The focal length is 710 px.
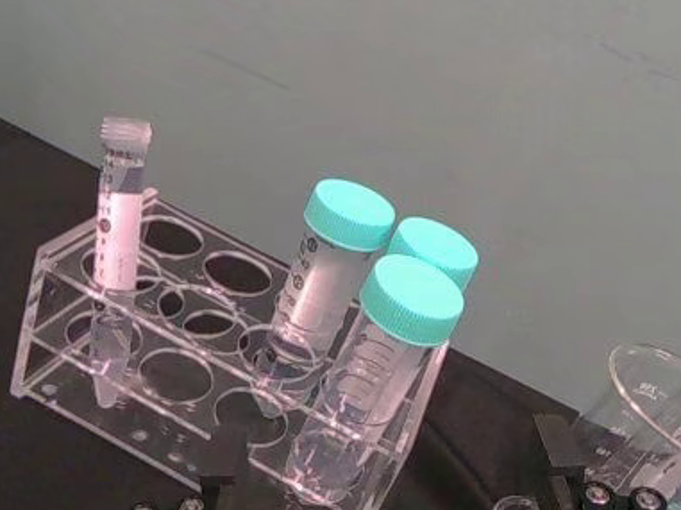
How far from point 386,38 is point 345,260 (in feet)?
1.651

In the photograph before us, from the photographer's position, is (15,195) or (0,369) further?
(15,195)

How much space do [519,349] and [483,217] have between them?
0.554 ft

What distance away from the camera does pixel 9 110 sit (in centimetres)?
91.5

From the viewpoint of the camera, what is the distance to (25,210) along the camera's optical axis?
422 mm

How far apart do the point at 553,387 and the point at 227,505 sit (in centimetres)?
74.8

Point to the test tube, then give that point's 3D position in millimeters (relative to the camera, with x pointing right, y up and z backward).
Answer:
[118,249], at (-87, 2, -279)

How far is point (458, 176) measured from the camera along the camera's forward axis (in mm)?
757

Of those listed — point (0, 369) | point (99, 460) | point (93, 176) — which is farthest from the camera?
point (93, 176)

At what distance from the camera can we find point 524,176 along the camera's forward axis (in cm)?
73.0

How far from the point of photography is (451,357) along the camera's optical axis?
16.45 inches

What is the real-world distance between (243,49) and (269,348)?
549 mm

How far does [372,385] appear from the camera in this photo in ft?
0.838

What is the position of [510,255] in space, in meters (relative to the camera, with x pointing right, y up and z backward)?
(0.188, 0.001, -0.775)

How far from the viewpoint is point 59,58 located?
0.855 meters

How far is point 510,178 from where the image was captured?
0.737m

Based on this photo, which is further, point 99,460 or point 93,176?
point 93,176

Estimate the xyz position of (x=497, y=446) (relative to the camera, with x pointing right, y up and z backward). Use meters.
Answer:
(0.083, -0.100, -0.378)
